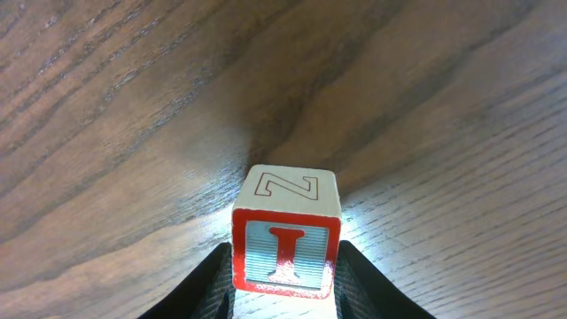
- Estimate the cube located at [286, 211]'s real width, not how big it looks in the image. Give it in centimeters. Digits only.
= 3
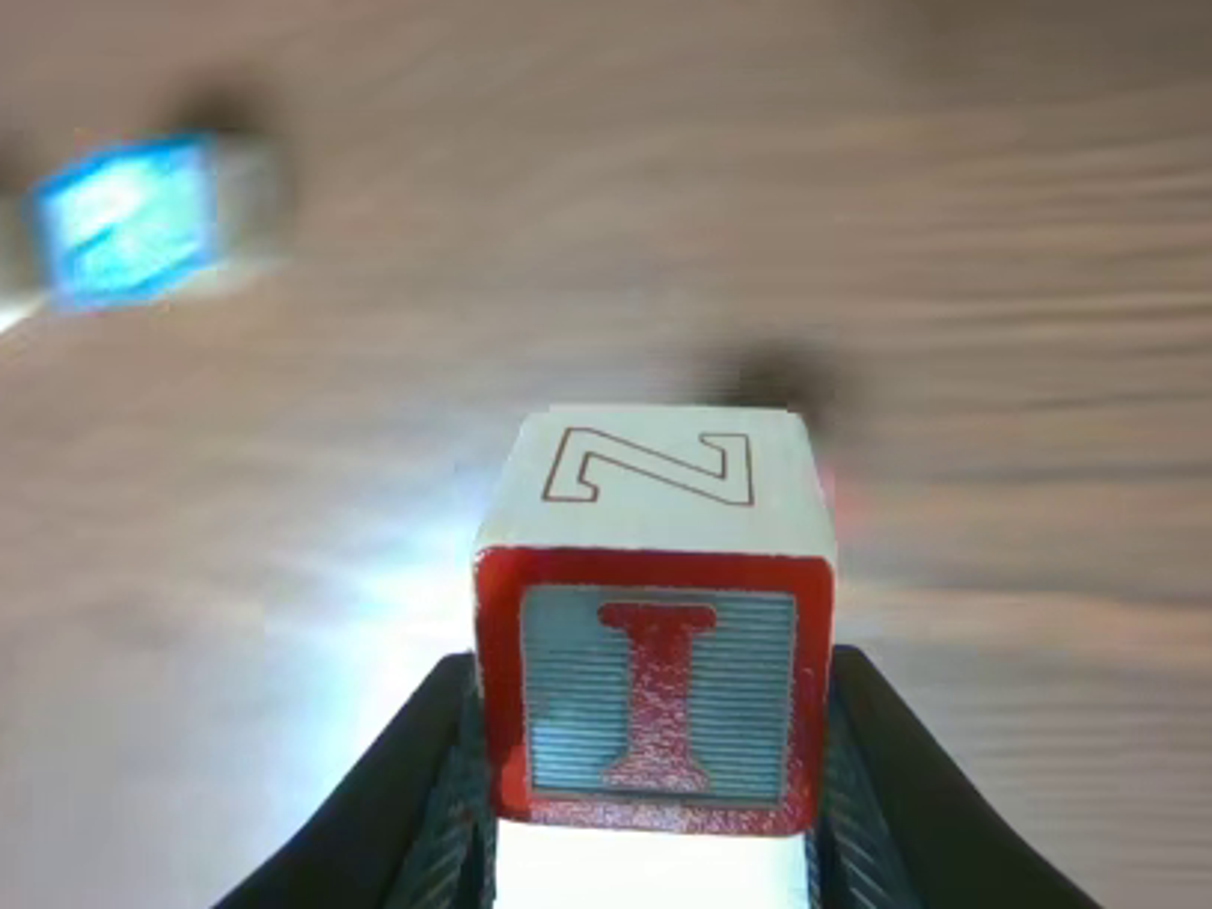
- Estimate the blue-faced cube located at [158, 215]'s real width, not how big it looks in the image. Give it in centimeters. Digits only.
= 3
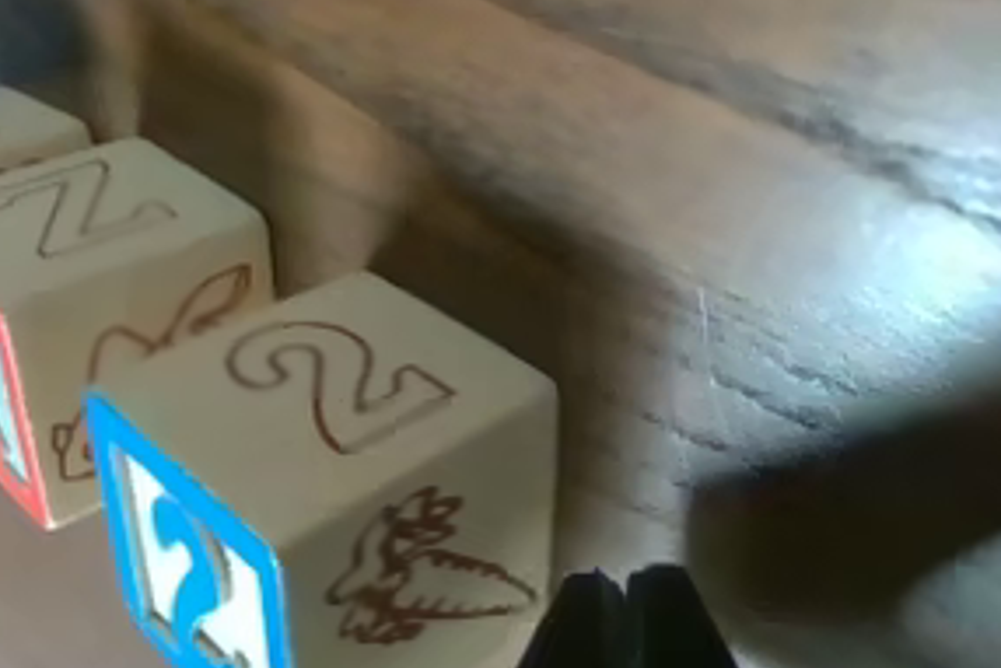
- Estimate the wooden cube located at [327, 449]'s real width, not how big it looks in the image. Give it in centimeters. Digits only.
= 4
